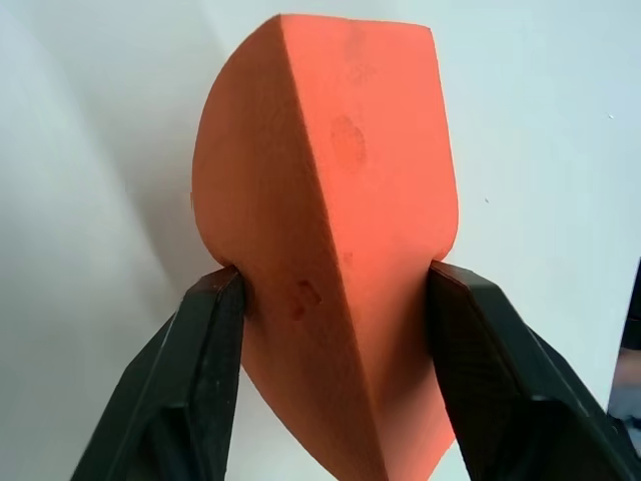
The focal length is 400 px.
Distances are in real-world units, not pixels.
how far apart the point at <400, 96> and the point at <321, 294>
A rough figure will do.
5 centimeters.
how far apart the point at <136, 247> and the point at <94, 169>
A rough figure will do.
3 centimeters.
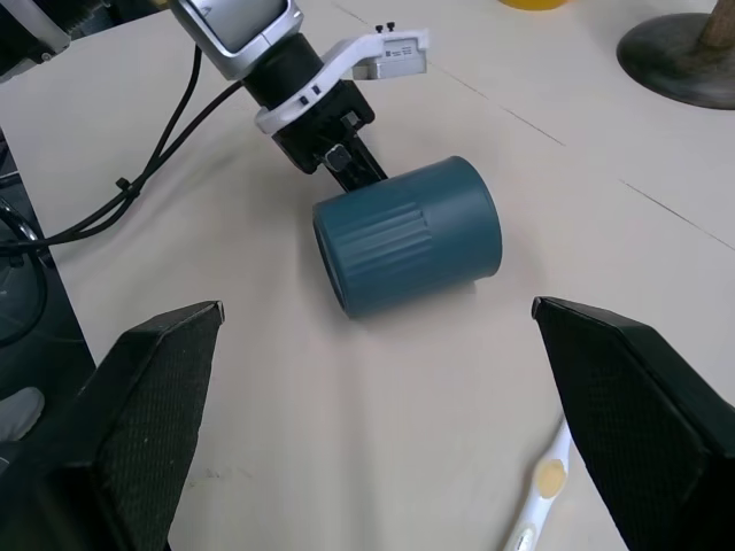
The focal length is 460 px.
how far apart the point at <16, 152> and the point at <408, 341>
A rough figure will do.
39 centimeters.
how far apart the point at <575, 426> and the point at <572, 152>
A rough figure will do.
34 centimeters.
